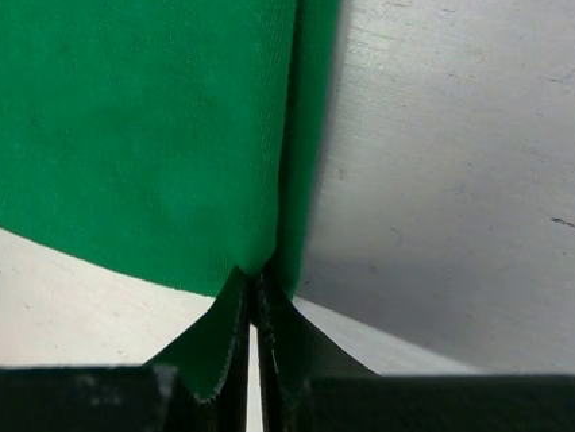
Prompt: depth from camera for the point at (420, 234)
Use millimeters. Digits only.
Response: 120

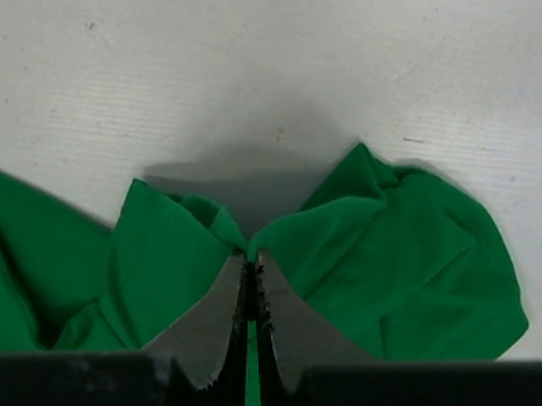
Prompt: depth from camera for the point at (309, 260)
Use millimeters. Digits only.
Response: 262

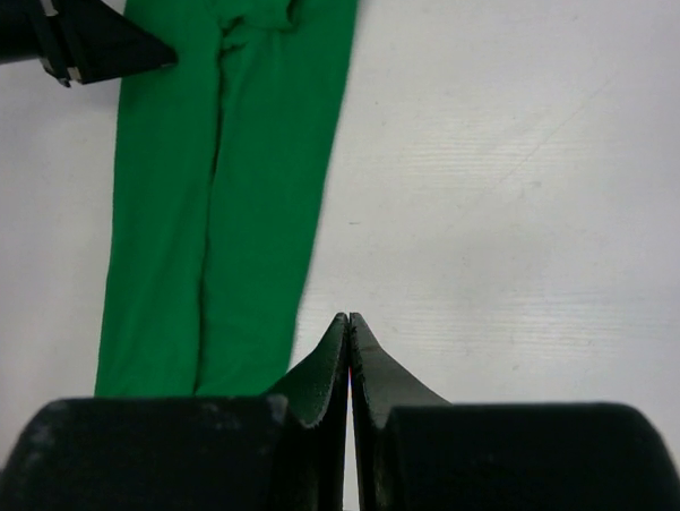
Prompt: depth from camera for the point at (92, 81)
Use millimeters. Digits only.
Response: 356

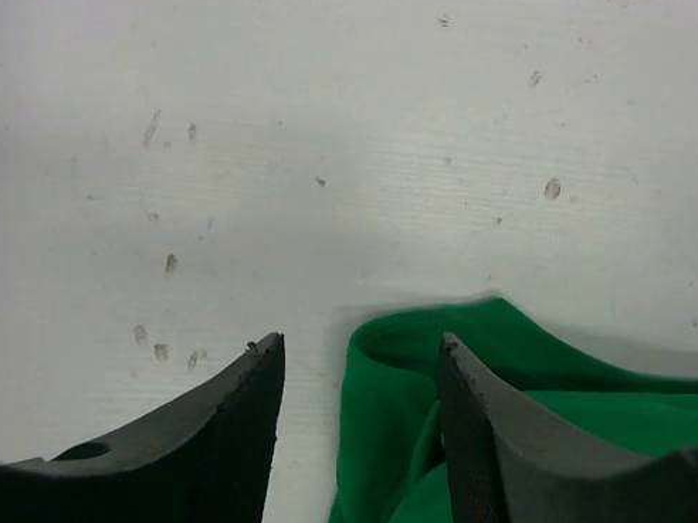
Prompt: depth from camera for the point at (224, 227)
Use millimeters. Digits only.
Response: 231

